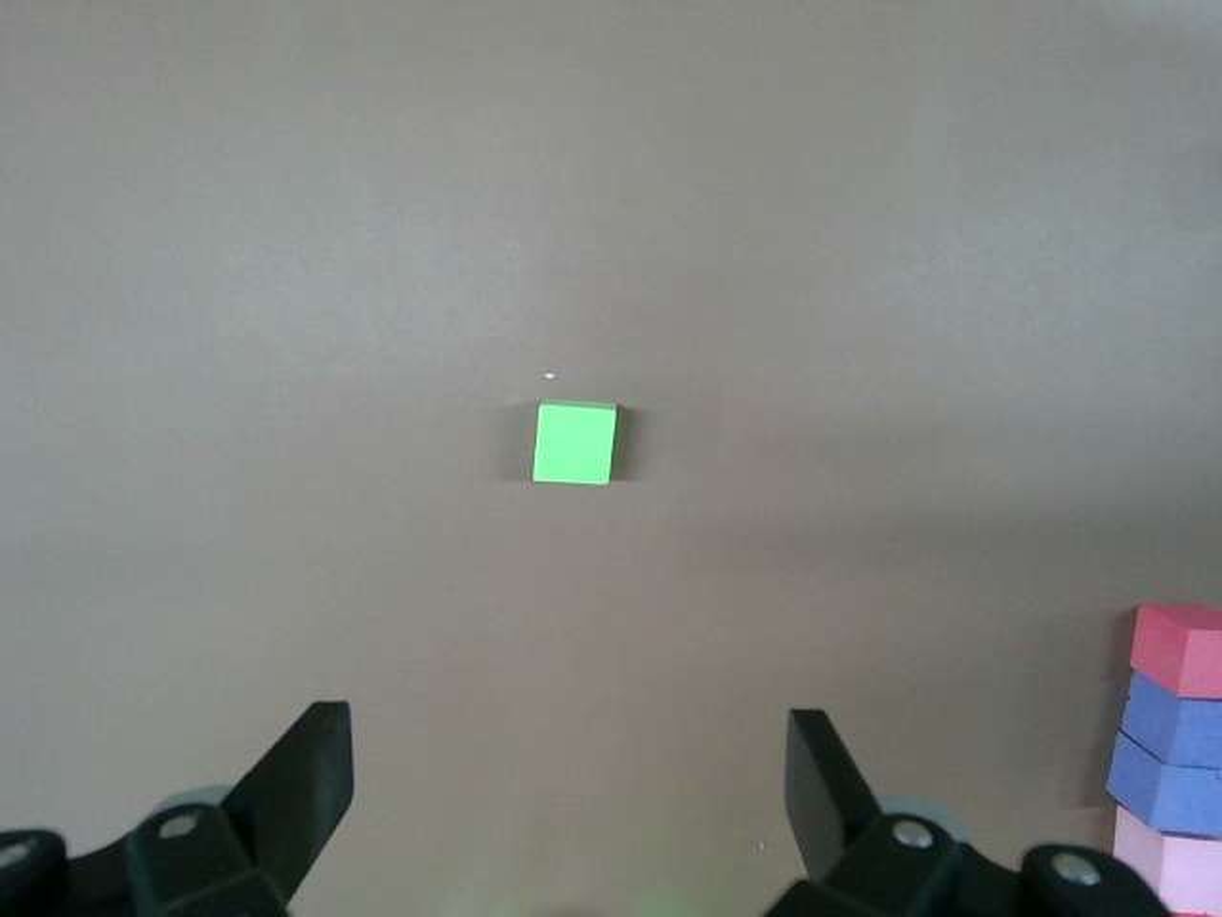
### Measuring distance in pixels from the image's bottom edge, which of the purple block at (1173, 797) or the red block at (1177, 644) is farther? Format: JSON
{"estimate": "the red block"}

### Printing this photo line by line beginning at the top, would the red block at (1177, 644) start printing earlier than the green cube at (575, 444)? Format: JSON
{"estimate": "no"}

### Printed on a clear overhead transparency and flipped over, which side of the purple block at (1173, 797) would the green cube at (575, 444) show up on, left or right? Format: JSON
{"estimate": "right"}

### Suppose the green cube at (575, 444) gets packed so it sits right over the purple block at (1173, 797). In the photo, does the green cube at (575, 444) move left or right? Format: JSON
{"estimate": "right"}

### If the image is revealed gradually from the bottom up, which of the green cube at (575, 444) or the purple block at (1173, 797) appears last? Format: JSON
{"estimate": "the green cube"}

